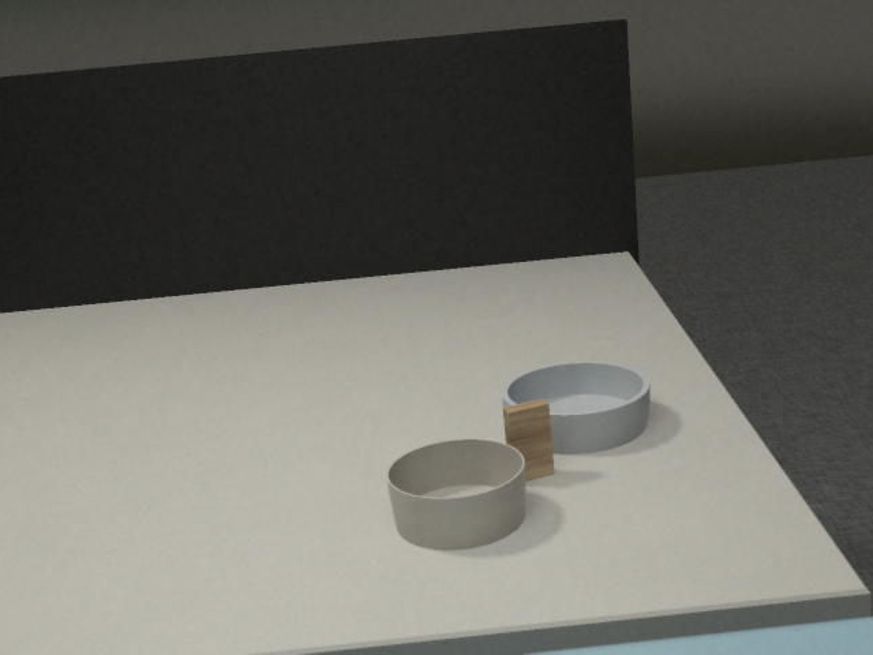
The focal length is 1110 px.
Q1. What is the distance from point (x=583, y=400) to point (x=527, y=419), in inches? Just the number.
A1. 5

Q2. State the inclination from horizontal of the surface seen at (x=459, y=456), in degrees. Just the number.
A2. 87

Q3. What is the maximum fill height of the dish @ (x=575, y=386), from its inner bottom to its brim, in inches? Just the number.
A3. 1

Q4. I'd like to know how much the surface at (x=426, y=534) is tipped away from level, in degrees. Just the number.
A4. 85

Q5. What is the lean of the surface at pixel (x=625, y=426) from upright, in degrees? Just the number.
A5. 6

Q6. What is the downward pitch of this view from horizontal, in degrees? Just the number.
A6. 17

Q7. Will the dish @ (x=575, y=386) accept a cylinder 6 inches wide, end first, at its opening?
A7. No

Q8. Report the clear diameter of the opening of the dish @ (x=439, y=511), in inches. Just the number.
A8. 3

